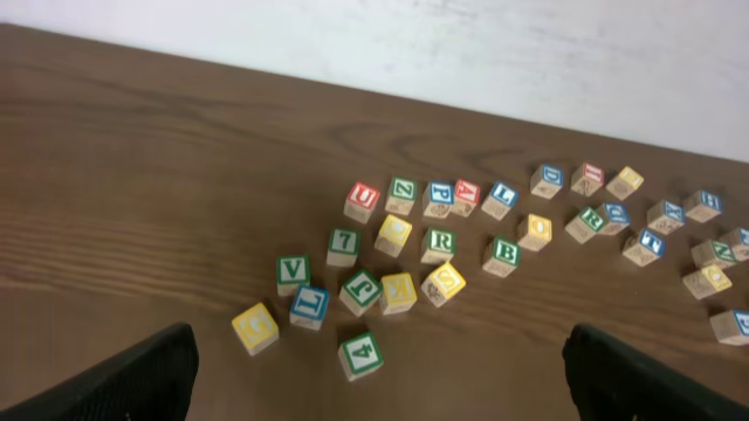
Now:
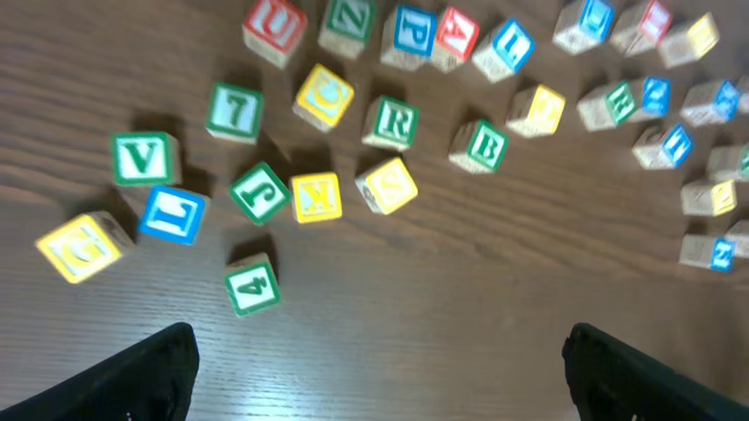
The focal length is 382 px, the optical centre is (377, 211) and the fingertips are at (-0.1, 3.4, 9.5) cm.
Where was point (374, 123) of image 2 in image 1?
[427, 244]
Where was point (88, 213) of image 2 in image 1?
[260, 302]
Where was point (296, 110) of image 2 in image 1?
[377, 244]
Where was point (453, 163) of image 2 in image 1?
[486, 271]
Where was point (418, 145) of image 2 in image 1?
[458, 261]
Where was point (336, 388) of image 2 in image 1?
out of view
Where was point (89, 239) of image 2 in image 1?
[260, 318]
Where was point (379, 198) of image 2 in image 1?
[440, 287]
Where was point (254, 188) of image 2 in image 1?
[358, 284]
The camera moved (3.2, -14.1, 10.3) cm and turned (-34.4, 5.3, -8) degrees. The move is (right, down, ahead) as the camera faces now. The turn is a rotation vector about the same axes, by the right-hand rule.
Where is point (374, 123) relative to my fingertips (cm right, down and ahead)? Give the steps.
Same point in image 1: (427, 244)
Lens distortion: small
Corrected for the turn = (427, 244) rotated by (34.4, -5.3, 8) degrees = (407, 2)
Shift in y = 2 - 123 = -121 px
Pixels from centre = 2 - 211 = -209 px
Depth = (focal length * move down - pixels from centre * move ahead) / shift = (382 * (-14.1) - (-209) * 10.3) / (-121) = (-5386.2 - (-2152.7)) / (-121) = -3233.5 / (-121) = 26.7 cm
Right of the camera = (x - centre x) * depth / focal length = (374 - 377) * 26.7 / 382 = -0.2 cm
Down from the camera = (y - centre y) * depth / focal length = (123 - 211) * 26.7 / 382 = -6.2 cm
From the fingertips = (right, down, depth) - fingertips = (-0.2, -6.2, 26.7) - (-0.1, 3.4, 9.5) = (-0.1, -9.6, 17.2) cm
Would the fingertips close on that exact spot? no
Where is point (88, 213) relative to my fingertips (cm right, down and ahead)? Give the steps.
Same point in image 1: (260, 302)
Lens distortion: small
Corrected for the turn = (260, 302) rotated by (34.4, -5.3, 8) degrees = (216, 42)
Shift in y = 42 - 213 = -171 px
Pixels from centre = 42 - 211 = -169 px
Depth = (focal length * move down - pixels from centre * move ahead) / shift = (382 * (-14.1) - (-169) * 10.3) / (-171) = (-5386.2 - (-1740.7)) / (-171) = -3645.5 / (-171) = 21.3 cm
Right of the camera: about -16.3 cm
Down from the camera: about 0.1 cm
From the fingertips = (right, down, depth) - fingertips = (-16.3, 0.1, 21.3) - (-0.1, 3.4, 9.5) = (-16.2, -3.3, 11.8) cm
Would the fingertips close on that exact spot? no
